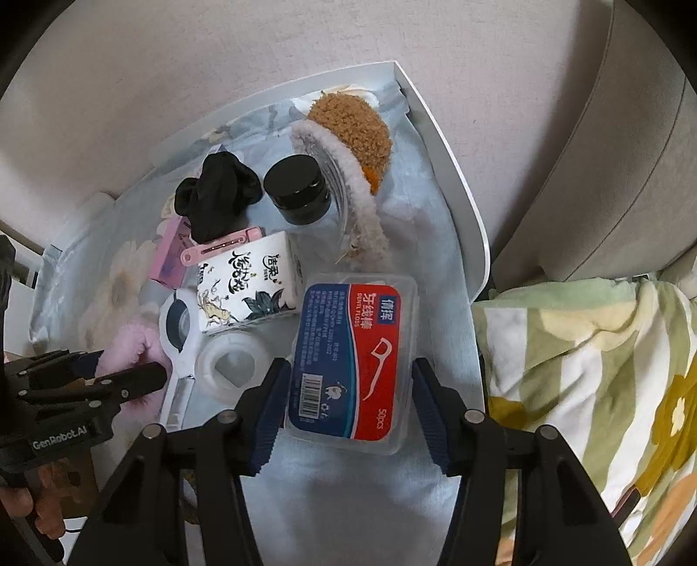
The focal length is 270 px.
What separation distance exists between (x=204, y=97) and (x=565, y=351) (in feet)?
1.612

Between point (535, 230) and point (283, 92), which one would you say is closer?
point (283, 92)

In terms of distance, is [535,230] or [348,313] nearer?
[348,313]

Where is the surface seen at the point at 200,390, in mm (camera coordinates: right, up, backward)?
(-91, -59, -138)

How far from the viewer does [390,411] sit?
9.9 centimetres

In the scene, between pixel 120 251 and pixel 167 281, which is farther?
pixel 120 251

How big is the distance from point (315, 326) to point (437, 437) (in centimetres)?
7.0

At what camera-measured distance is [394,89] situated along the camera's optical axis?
17.4 cm

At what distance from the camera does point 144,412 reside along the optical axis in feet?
0.410

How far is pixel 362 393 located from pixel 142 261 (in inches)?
9.25

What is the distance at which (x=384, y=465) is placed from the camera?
0.110 m

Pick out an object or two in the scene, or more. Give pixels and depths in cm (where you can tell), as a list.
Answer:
- clear dental floss box (355, 353)
- green floral blanket (588, 392)
- white tape roll (231, 364): 13.7 cm
- black-capped jar (299, 190): 13.8 cm
- tissue pack (248, 288): 13.7 cm
- grey cushion (610, 153)

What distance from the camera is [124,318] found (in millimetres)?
185

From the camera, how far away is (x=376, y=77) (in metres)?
0.167

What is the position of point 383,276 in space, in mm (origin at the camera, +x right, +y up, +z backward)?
(16, 8, -127)

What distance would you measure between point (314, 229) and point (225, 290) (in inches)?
2.49

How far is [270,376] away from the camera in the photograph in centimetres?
9.9

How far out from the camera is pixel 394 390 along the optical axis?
103mm
